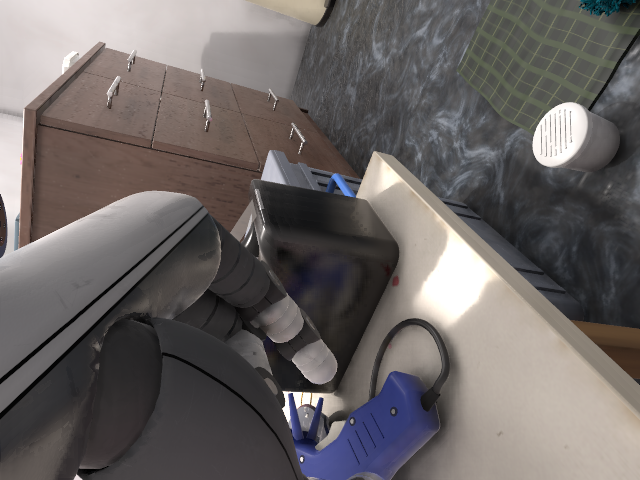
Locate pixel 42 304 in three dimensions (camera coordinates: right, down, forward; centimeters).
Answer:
(-5.2, 1.2, 8.6)

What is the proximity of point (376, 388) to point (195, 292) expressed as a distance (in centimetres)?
18.9

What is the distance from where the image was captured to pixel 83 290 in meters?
0.10

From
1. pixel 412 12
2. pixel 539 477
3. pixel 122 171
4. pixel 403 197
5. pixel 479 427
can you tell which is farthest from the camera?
pixel 412 12

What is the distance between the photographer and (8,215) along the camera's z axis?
1.32m

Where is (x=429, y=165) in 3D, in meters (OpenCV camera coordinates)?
(0.240, -0.163, 1.002)

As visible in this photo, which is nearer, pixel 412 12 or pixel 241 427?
pixel 241 427

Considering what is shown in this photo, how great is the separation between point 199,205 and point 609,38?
2.287 feet

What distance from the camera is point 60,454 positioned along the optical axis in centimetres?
7.8

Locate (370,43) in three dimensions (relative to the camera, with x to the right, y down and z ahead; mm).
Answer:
(156, -605, 1407)

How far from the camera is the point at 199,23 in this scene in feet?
6.37

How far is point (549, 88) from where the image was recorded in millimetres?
717

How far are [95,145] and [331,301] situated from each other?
0.83 m

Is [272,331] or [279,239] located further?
[279,239]

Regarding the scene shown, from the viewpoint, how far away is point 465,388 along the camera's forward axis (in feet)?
0.73

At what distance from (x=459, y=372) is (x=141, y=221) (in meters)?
0.17

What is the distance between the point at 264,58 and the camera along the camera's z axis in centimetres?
207.6

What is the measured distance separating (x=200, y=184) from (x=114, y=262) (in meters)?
0.97

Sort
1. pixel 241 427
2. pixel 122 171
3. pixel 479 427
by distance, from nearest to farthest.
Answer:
1. pixel 241 427
2. pixel 479 427
3. pixel 122 171

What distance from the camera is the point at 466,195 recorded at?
0.87 m

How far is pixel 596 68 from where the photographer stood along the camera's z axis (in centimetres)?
64.4

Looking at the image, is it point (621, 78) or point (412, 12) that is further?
point (412, 12)

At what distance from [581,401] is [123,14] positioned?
215.0 cm
